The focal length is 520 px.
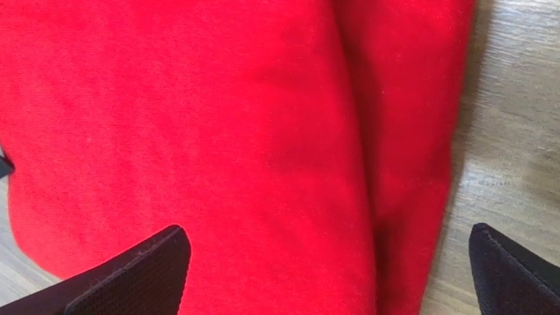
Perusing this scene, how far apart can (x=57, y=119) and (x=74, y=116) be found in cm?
1.5

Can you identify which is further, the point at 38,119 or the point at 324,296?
the point at 38,119

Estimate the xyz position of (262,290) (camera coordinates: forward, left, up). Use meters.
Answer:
(0.202, 0.006, -0.051)

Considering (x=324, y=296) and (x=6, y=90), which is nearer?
(x=324, y=296)

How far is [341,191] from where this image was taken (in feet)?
0.56

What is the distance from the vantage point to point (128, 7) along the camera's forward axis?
20.4cm

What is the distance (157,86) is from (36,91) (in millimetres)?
89

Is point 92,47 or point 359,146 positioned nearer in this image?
point 359,146

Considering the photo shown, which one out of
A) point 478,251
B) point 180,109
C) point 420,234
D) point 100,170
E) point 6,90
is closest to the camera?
point 478,251

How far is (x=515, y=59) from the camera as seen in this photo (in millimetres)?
147

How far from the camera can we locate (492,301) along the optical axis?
0.12m

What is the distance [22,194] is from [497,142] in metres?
0.26

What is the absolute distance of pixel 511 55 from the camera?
0.483 ft

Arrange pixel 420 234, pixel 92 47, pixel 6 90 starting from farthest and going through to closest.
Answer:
1. pixel 6 90
2. pixel 92 47
3. pixel 420 234

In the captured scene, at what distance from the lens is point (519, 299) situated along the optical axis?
0.10 metres

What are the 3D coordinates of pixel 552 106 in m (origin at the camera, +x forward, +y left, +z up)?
(0.144, -0.080, 0.015)

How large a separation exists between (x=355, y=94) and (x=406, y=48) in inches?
0.85

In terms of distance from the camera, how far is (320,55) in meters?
0.15

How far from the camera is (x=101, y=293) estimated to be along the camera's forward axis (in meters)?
0.10

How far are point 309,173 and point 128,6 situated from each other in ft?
0.31

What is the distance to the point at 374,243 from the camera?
0.18 metres

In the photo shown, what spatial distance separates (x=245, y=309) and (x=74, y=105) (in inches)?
4.94

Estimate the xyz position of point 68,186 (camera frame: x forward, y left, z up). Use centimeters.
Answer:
(27.4, 10.5, -1.5)
